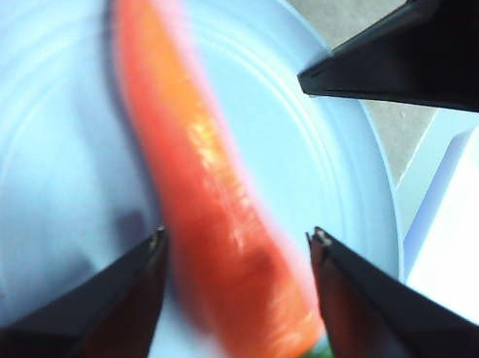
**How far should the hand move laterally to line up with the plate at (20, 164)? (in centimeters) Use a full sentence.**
Taken left-right from the claw, the plate at (20, 164) is located 7.9 cm left.

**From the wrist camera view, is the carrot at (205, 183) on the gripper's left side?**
Yes.

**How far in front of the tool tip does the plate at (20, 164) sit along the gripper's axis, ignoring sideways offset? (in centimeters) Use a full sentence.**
Along the gripper's pointing direction, the plate at (20, 164) lies ahead of the fingertips by 4.1 cm.

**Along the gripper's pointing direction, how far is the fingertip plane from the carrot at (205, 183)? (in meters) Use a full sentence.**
The axial distance from the jaws to the carrot at (205, 183) is 0.045 m.

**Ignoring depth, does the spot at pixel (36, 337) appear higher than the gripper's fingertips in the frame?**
No.

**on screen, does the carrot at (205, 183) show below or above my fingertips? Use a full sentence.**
In the shot, the carrot at (205, 183) is above the fingertips.

